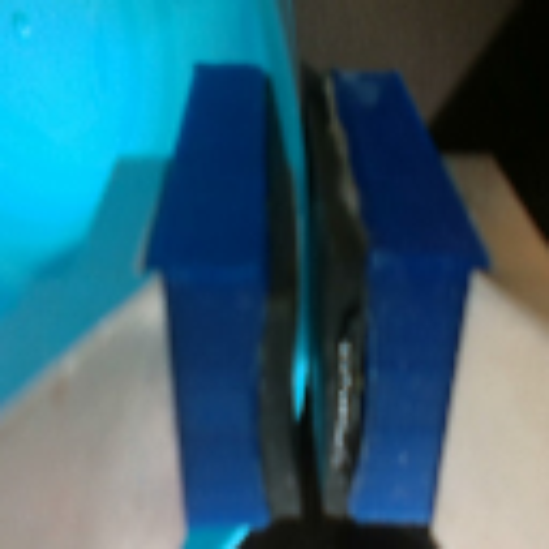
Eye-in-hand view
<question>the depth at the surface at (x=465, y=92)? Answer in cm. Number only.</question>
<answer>30.9</answer>
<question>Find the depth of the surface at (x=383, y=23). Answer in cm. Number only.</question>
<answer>43.2</answer>
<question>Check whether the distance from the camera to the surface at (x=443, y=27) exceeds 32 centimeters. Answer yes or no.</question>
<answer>yes</answer>
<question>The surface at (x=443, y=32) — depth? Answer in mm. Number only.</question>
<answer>414</answer>
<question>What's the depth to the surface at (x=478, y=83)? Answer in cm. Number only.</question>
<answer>30.5</answer>
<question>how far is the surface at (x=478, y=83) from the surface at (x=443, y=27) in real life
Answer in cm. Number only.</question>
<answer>12.4</answer>
